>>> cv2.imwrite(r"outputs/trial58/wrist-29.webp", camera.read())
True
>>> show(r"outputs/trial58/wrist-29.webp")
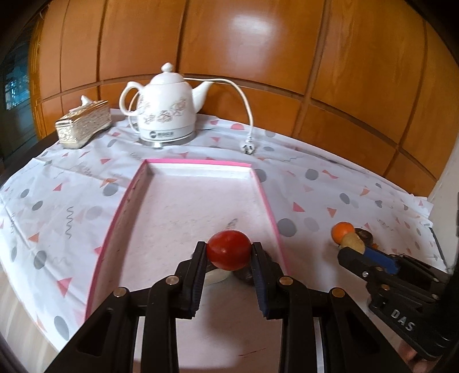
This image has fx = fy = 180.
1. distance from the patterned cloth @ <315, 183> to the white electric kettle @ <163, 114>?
About 14.1 inches
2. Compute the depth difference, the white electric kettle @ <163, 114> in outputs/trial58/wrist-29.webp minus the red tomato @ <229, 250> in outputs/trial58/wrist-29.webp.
About 8.4 inches
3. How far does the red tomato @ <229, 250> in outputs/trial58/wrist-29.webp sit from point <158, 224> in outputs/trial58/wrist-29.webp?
About 5.2 inches
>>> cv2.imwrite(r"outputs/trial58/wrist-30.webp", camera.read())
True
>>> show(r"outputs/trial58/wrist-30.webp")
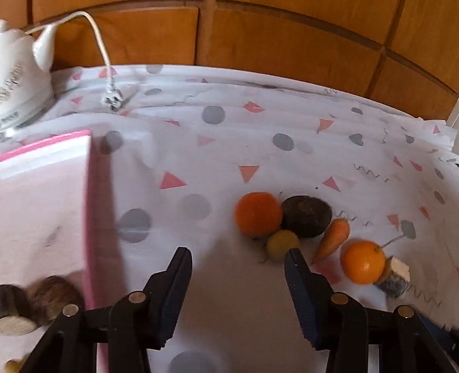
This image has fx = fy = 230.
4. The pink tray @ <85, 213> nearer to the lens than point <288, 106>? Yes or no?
Yes
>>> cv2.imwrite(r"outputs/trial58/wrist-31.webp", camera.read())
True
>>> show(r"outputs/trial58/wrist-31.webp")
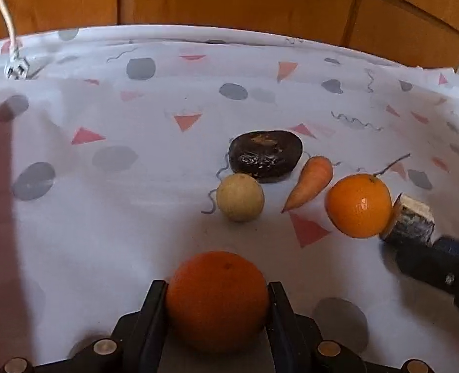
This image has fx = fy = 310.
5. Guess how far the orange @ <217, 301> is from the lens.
About 3.7 inches
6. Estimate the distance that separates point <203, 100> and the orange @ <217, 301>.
About 8.6 inches
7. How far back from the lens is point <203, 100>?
About 10.9 inches
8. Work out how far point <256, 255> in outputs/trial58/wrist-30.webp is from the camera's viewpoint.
About 7.0 inches
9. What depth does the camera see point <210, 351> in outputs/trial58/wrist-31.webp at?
About 3.7 inches
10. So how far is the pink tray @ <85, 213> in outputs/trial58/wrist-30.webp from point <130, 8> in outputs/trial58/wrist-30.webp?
About 14.7 inches
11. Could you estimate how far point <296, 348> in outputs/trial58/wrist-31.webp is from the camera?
About 3.0 inches
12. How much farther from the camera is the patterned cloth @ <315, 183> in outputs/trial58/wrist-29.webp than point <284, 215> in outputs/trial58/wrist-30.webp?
6.2 inches
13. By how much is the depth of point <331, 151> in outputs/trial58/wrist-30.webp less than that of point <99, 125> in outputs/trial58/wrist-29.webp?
3.4 inches
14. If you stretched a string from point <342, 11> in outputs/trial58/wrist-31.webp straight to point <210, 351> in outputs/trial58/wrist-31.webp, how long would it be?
About 21.5 inches
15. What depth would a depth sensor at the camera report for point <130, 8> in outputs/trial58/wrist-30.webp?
About 11.6 inches
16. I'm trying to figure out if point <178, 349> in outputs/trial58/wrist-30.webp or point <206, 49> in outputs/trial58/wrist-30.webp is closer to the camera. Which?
Point <178, 349> in outputs/trial58/wrist-30.webp
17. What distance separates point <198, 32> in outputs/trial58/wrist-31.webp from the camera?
About 15.9 inches
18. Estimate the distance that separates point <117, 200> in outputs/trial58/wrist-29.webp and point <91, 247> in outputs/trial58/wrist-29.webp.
About 3.5 inches
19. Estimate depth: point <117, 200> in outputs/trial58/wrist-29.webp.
About 9.1 inches
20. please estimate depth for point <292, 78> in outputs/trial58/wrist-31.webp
About 13.0 inches
